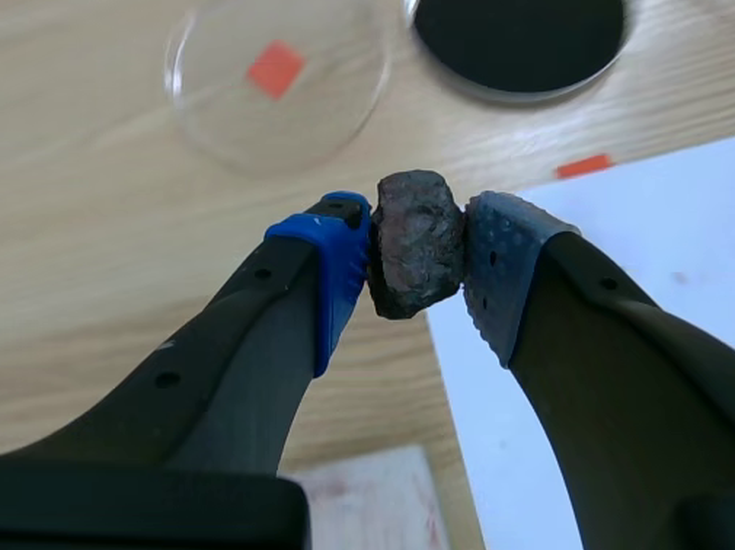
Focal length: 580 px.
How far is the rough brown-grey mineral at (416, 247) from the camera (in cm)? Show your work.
Real span ≈ 3.3 cm
Edge pixels: (416, 170), (416, 313)
Span in the image = 313 - 170 = 143 px
Depth = focal length · real span / span in the image = 580 · 3.3 / 143 = 13.4 cm
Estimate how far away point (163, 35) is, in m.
0.243
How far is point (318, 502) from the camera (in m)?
0.184
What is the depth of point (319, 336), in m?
0.120
